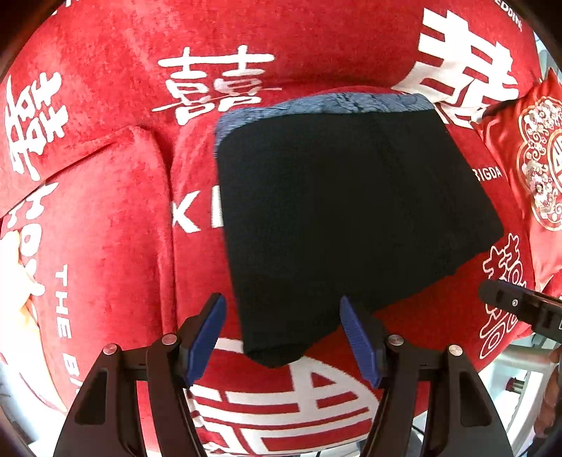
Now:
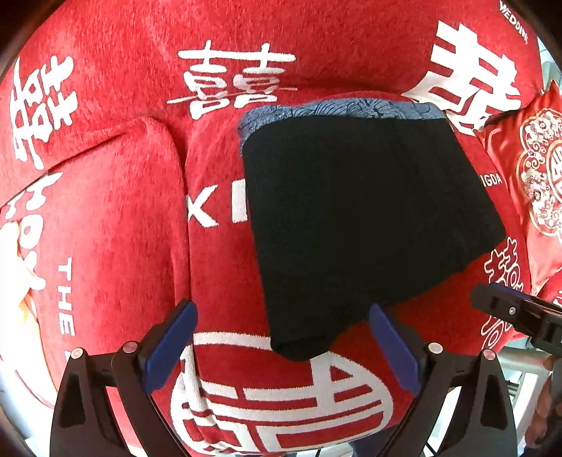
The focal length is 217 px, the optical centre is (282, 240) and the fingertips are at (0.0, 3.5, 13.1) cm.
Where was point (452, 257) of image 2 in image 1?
[444, 258]
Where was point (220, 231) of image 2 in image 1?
[202, 236]
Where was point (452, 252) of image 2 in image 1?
[444, 252]
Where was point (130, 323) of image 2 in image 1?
[119, 326]
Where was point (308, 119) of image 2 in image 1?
[280, 119]
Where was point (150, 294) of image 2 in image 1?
[138, 298]
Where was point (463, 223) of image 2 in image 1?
[453, 222]
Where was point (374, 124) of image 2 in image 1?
[353, 119]
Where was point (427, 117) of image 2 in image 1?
[414, 109]
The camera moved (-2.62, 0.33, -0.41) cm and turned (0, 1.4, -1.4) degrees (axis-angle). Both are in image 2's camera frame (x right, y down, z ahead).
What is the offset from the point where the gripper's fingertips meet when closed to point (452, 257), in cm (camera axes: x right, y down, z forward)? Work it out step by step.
Same point in image 1: (444, 258)
Lens distortion: too large to triangulate
Depth by eye: about 13.8 cm
Right of the camera: about 14.0 cm
Down from the camera: about 1.5 cm
From the fingertips = (right, down, depth) - fingertips = (14.0, 1.5, 13.8) - (0.0, 3.5, 13.1) = (14.0, -2.0, 0.7) cm
Between the fingers? no
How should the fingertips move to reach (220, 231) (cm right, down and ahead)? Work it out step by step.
Same point in image 1: (202, 236)
Lens distortion: too large to triangulate
Depth by eye: about 22.3 cm
Right of the camera = (x - centre x) * depth / focal length = (220 - 282) * 22.3 / 217 = -6.4 cm
Down from the camera = (y - centre y) * depth / focal length = (231 - 240) * 22.3 / 217 = -0.9 cm
From the fingertips = (right, down, depth) - fingertips = (-6.4, -0.9, 22.3) - (0.0, 3.5, 13.1) = (-6.4, -4.4, 9.2) cm
Between the fingers? no
